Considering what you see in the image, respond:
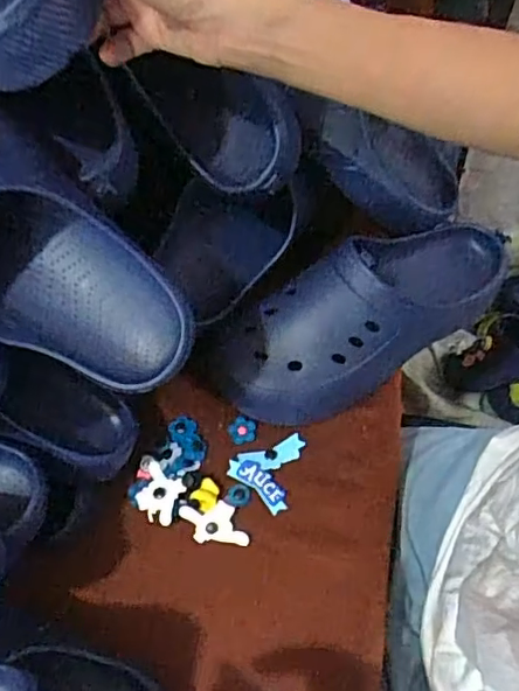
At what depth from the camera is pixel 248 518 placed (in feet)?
1.858

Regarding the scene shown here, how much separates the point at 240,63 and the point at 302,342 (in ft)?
0.759

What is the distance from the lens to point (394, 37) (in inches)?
16.64

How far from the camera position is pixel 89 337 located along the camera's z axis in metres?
0.473

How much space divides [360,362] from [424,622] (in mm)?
257

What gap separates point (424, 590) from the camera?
0.613 metres

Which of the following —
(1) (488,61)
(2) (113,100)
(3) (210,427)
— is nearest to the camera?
(1) (488,61)

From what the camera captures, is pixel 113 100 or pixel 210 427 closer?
pixel 113 100

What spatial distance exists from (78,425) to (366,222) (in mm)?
320

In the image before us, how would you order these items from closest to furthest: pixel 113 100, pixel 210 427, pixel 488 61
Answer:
pixel 488 61, pixel 113 100, pixel 210 427

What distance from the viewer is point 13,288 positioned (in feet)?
1.554

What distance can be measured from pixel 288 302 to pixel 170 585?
0.265 metres

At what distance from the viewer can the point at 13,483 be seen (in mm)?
504

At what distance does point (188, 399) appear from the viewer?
2.070 feet

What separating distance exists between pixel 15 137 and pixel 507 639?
1.406 feet

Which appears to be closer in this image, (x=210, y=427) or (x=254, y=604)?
(x=254, y=604)

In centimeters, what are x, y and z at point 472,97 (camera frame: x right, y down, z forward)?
(13.8, -15.6, 44.4)

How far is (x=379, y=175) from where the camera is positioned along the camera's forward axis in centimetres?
61.1

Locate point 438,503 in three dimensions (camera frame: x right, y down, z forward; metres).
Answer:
(0.181, 0.162, 0.641)

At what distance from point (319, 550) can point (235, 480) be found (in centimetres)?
9.7

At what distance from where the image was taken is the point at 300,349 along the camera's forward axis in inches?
22.65

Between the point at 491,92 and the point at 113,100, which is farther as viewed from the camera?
the point at 113,100

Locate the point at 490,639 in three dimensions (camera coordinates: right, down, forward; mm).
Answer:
(137, 175, 366)
